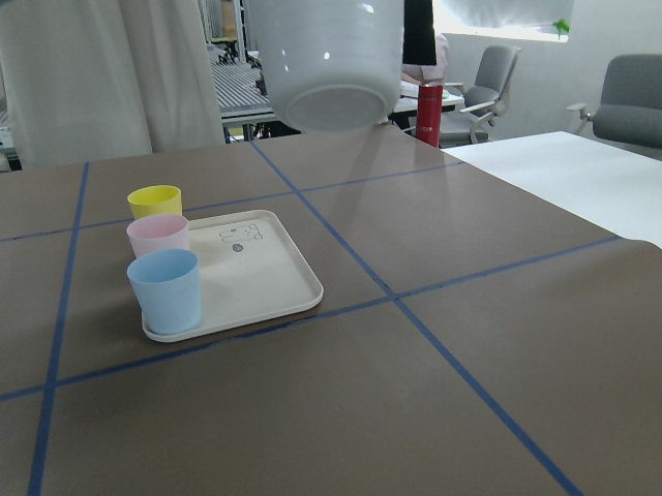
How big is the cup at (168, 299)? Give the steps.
Physical span ~ 9.7 cm
Edge pixels: (159, 252), (175, 333)
Span in the image = sqrt((175 - 159)**2 + (333 - 252)**2) = 83 px
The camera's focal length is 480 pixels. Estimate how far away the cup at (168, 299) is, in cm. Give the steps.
Depth = focal length * physical span / span in the image = 480 * 9.7 / 83 = 56.1 cm
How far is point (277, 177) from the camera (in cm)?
102.4
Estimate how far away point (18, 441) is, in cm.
42.8
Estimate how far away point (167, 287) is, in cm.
51.0
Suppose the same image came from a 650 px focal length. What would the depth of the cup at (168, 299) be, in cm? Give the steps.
Depth = focal length * physical span / span in the image = 650 * 9.7 / 83 = 76.0 cm
